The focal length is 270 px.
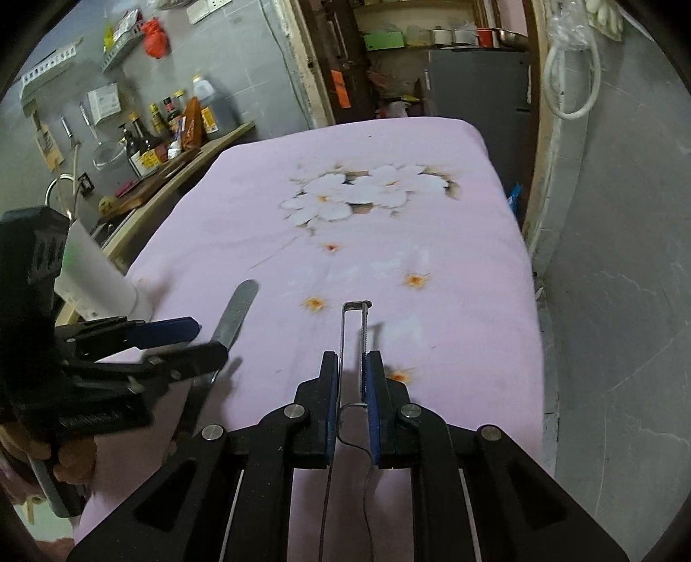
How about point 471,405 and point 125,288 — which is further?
point 125,288

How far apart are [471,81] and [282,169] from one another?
930 millimetres

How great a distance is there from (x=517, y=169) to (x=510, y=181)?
7.5 cm

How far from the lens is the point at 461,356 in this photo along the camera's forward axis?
129 millimetres

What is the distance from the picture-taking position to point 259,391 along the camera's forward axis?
143mm

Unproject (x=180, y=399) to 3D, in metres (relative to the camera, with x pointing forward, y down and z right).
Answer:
(0.148, 0.075, -0.117)

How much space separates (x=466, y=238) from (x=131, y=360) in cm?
31.4

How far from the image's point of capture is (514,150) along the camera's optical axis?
0.881 meters

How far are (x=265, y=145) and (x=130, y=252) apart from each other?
15.82 inches

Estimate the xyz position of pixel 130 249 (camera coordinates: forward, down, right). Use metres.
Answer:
(0.458, -0.099, -0.504)

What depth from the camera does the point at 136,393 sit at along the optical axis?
0.254ft

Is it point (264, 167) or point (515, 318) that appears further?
point (264, 167)

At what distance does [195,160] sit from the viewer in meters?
0.576

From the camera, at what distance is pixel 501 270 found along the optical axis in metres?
0.159

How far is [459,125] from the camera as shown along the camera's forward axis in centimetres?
31.4

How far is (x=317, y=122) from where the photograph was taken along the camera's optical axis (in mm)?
709

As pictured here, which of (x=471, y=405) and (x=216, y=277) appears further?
(x=216, y=277)

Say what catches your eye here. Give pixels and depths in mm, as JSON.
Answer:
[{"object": "peeler", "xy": [354, 328], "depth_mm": 155}]
